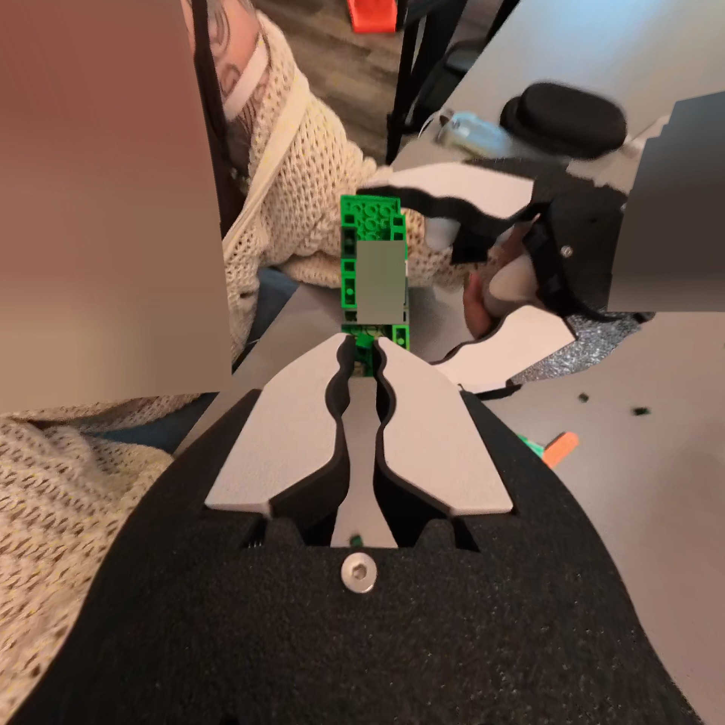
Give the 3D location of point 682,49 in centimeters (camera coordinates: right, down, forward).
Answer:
(71.3, -69.7, 67.8)

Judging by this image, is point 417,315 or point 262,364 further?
point 417,315

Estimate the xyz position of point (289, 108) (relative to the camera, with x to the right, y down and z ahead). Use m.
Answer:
(-0.060, -0.209, 0.250)

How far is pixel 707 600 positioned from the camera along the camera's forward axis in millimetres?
280

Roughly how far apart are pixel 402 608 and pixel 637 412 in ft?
1.380

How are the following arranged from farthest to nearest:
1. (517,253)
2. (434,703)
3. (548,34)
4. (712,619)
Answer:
1. (548,34)
2. (712,619)
3. (517,253)
4. (434,703)

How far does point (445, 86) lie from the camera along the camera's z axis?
0.873 m

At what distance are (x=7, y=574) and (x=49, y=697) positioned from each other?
0.206 m

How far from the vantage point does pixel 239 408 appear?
0.286 ft

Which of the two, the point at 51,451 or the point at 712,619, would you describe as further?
the point at 712,619

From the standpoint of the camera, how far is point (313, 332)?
1.157 ft

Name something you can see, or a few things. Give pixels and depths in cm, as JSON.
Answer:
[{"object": "grey worktop", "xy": [647, 392], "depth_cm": 35.1}]

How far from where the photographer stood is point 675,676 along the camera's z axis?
0.260m

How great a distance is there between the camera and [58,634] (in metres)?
0.163

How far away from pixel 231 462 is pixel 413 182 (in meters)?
0.156

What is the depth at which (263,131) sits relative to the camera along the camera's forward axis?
0.251 metres

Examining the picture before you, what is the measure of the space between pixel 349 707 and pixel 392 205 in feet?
0.592

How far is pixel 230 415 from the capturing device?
8.5 cm
